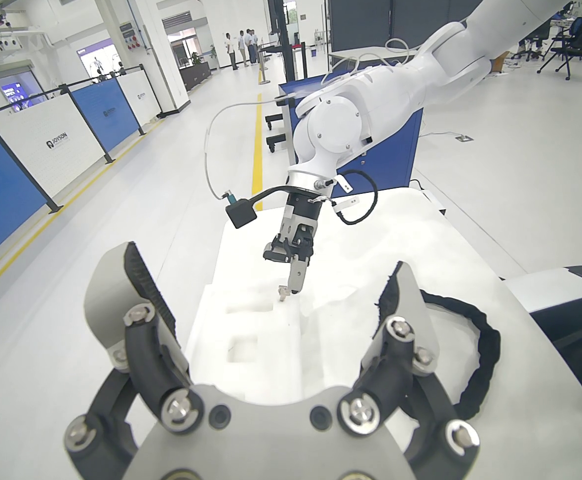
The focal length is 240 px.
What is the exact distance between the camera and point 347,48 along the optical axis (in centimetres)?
344.2

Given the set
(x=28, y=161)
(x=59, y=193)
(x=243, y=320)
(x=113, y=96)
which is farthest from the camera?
(x=113, y=96)

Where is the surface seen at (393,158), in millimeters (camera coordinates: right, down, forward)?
(540, -431, 1292)

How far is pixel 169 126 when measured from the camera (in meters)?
4.664

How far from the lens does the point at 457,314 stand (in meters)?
0.423

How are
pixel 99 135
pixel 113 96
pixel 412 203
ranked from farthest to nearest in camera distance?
pixel 113 96
pixel 99 135
pixel 412 203

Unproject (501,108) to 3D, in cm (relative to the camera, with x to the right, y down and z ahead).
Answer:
(243.2, -152.4, 276.7)

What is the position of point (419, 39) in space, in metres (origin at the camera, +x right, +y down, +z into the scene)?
(1.849, -2.875, 3.424)

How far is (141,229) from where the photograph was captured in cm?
192.7

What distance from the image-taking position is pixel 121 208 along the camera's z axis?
2294mm

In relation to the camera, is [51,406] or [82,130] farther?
[82,130]

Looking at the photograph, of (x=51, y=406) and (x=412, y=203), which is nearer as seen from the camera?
(x=412, y=203)

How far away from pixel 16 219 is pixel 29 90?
3.841 m

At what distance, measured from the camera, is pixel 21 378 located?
1.022m

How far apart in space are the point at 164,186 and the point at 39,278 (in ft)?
4.576

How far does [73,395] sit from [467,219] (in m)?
2.368

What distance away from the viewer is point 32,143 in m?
2.326

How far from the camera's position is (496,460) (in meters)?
0.263

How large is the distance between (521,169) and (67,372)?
3.250 metres

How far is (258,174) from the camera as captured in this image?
2323mm

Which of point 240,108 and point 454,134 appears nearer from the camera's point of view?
point 454,134

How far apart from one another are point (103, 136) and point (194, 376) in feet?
15.044

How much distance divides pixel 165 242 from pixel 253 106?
147.79 inches
